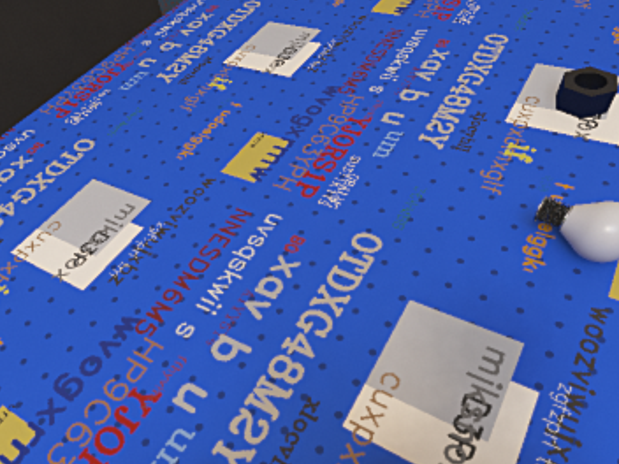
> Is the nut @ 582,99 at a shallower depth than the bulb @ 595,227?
no
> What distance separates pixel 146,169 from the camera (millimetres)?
276 millimetres
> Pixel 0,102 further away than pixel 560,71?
yes
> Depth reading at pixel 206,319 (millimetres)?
199 millimetres
